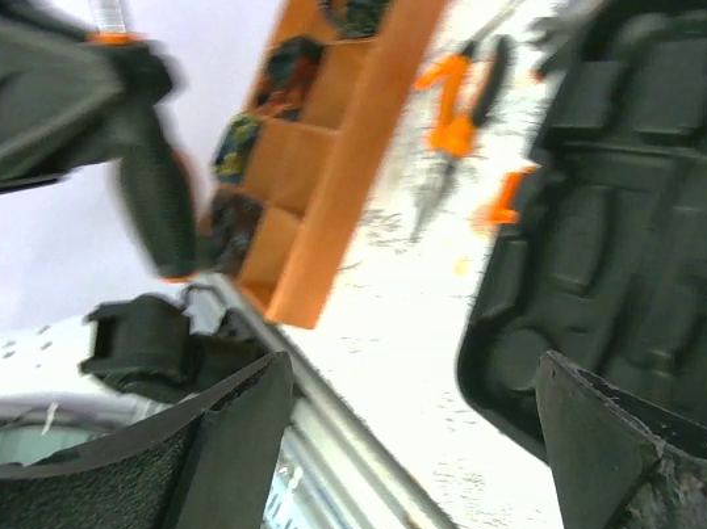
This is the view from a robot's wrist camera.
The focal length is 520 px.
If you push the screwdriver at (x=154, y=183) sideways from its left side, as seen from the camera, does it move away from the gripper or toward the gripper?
Toward the gripper
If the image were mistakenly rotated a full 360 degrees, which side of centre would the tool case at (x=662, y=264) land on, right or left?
Right
